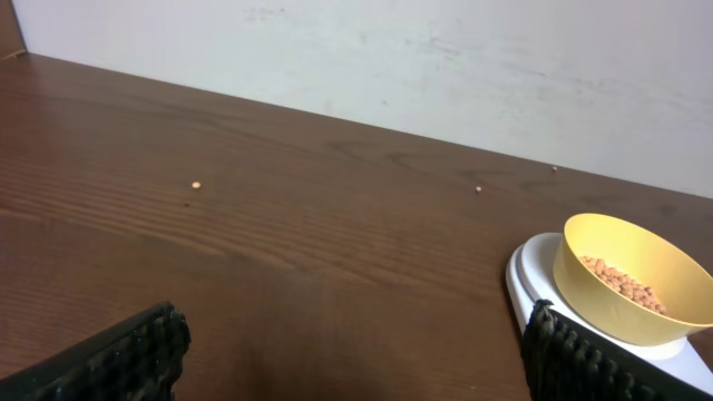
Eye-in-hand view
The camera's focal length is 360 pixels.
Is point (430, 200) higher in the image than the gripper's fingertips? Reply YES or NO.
YES
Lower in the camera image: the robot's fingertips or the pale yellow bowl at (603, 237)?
the robot's fingertips
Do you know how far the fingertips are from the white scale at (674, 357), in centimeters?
33.1 centimeters
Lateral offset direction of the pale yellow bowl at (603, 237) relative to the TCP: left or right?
right
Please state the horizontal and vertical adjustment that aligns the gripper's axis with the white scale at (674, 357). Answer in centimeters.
25.3 centimeters to the right, 16.7 centimeters down
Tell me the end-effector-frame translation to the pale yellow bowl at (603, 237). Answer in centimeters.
23.0 centimeters to the right, 10.7 centimeters down, 21.8 centimeters forward
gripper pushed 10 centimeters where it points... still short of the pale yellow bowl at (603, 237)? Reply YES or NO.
YES
